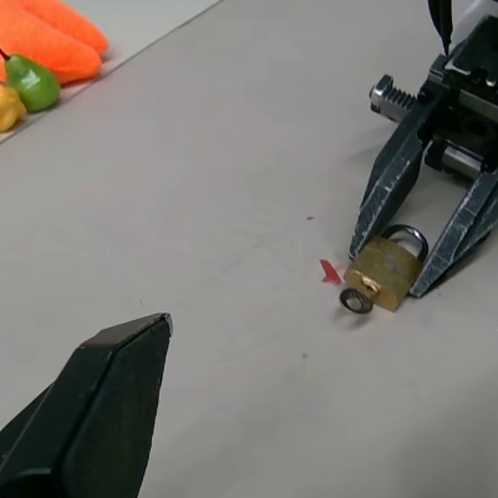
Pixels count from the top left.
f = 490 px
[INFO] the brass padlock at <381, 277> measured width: 0.02 metres
